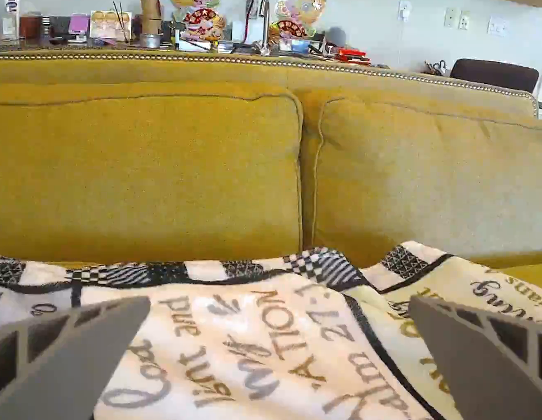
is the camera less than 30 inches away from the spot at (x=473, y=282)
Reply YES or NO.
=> YES
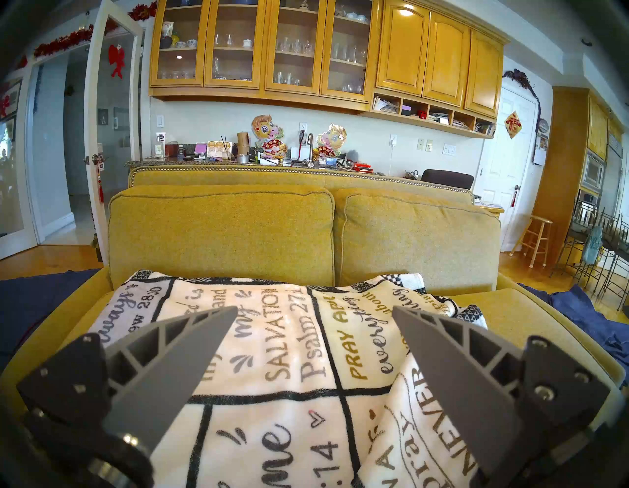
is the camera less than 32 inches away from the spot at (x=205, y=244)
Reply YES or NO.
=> YES
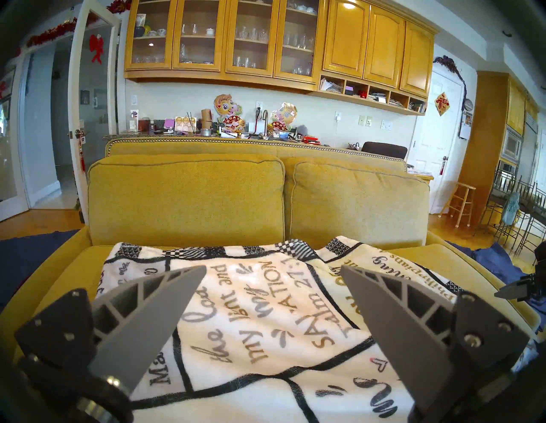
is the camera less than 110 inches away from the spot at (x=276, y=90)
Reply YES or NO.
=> YES
